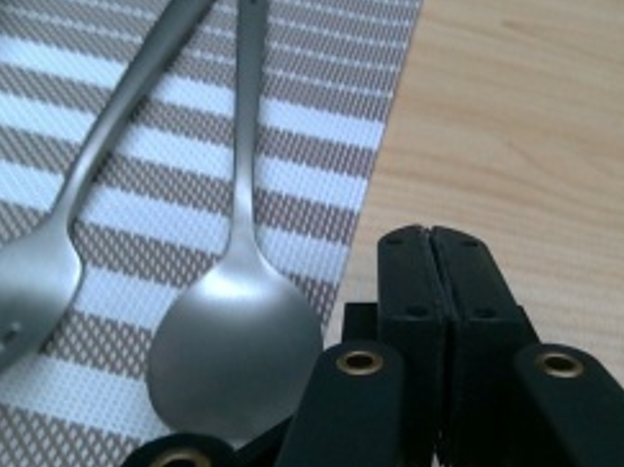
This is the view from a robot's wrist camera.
[request] Do you think the surface at (96, 24) or the surface at (181, 157) is closer to the camera?
[reply] The surface at (181, 157).
[request] Does the camera see the surface at (255, 232) at a greater distance than the surface at (360, 78)? (yes/no)
[reply] No.
[request] Nearer to camera: the surface at (91, 460), or the surface at (75, 52)?
[reply] The surface at (91, 460).
[request] Let me know the depth of the surface at (219, 360).
[reply] About 12.5 cm.
[request] Work out how far the surface at (360, 78) is from the surface at (181, 157).
[reply] About 6.2 cm.
